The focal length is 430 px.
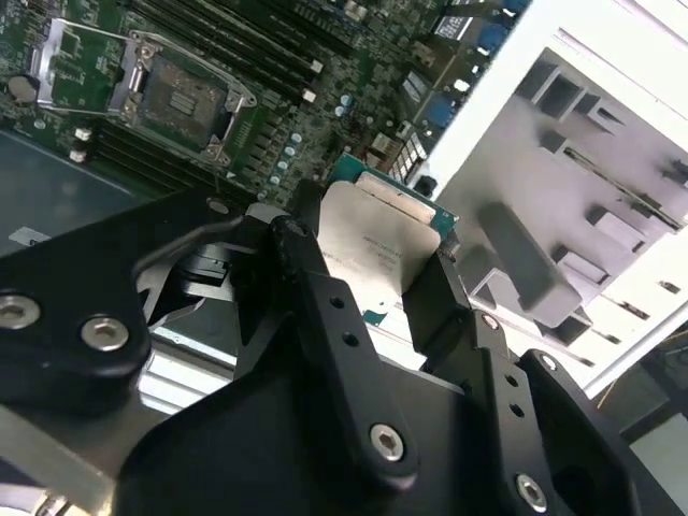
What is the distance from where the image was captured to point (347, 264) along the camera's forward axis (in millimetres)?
150

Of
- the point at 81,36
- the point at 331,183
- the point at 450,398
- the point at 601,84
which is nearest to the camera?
the point at 450,398

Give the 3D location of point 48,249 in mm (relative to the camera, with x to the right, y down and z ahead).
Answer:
(-50, -1, 72)

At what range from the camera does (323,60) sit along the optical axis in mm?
321

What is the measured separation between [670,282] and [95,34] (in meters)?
0.57

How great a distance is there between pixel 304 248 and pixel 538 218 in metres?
0.35

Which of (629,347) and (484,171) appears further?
(629,347)

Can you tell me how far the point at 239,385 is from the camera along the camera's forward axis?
0.239 ft

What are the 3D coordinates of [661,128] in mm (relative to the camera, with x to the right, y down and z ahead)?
(270, -107, 356)

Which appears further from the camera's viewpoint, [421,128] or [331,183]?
[421,128]

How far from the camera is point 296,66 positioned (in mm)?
322

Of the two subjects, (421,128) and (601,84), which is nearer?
(421,128)

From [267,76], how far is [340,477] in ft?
1.05

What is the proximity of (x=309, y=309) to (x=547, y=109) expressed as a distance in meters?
0.32

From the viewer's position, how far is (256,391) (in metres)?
0.07

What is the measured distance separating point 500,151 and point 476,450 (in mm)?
332

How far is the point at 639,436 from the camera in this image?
169.6cm

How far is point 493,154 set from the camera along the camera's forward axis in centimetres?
36.7

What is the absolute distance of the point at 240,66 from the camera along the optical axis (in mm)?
324

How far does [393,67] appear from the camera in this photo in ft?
1.06

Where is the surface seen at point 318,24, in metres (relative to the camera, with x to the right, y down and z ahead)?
(-0.017, -0.169, 0.309)

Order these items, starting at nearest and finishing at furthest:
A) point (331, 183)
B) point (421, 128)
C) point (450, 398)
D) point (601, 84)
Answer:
point (450, 398), point (331, 183), point (421, 128), point (601, 84)

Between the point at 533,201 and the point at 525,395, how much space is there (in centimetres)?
33.3
